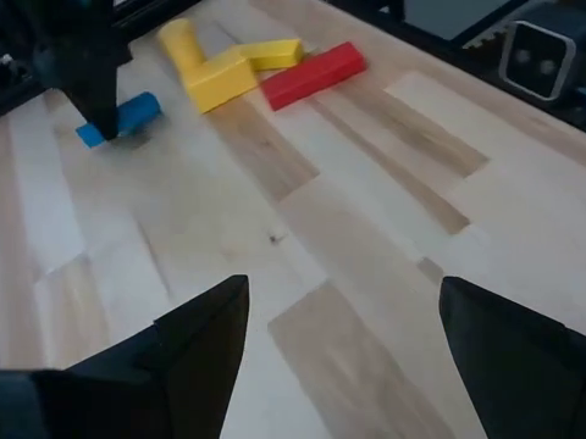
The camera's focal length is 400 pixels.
Compared with the fingertips, the blue block at (139, 110) sits off to the side by 17cm to the left.
Along the gripper's pointing direction, the red block at (332, 66) lies ahead of the fingertips by 26cm.
Only counting the approach direction, the blue block at (139, 110) is forward of the fingertip plane by 29cm.
